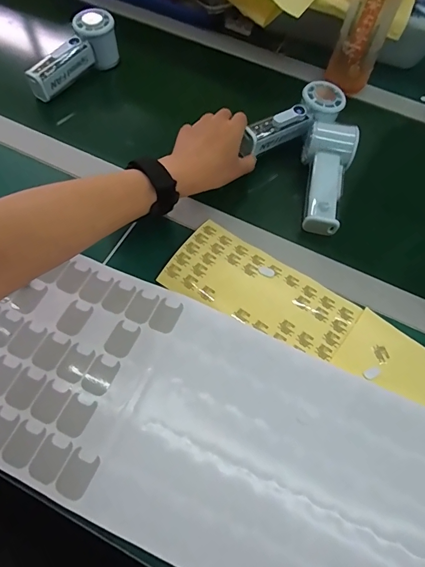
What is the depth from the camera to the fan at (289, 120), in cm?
48.6
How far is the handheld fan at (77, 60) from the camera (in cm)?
53.5
